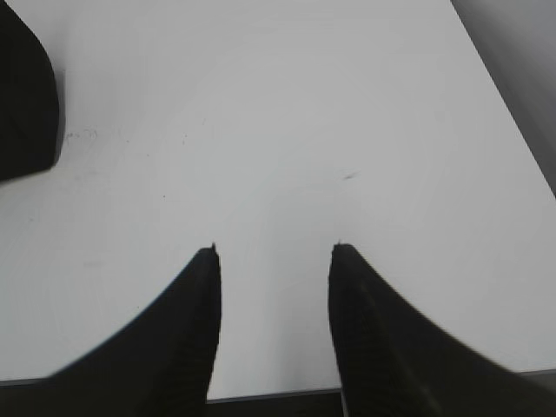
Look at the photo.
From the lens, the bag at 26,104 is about 38.9 centimetres away.
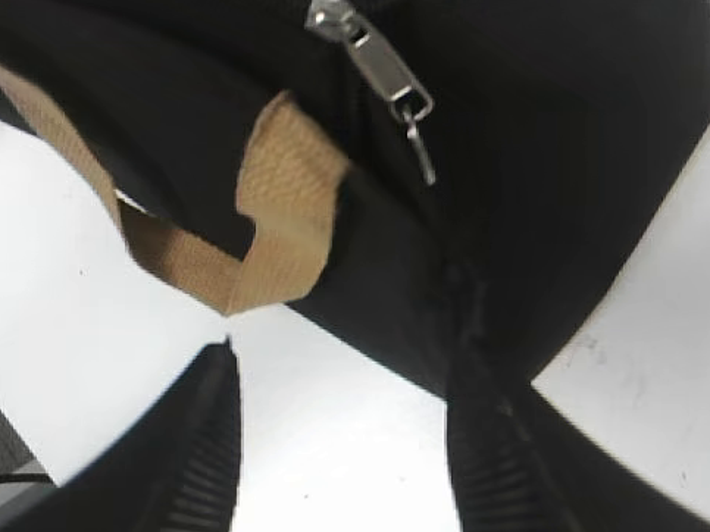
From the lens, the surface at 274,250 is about 22.3 centimetres away.
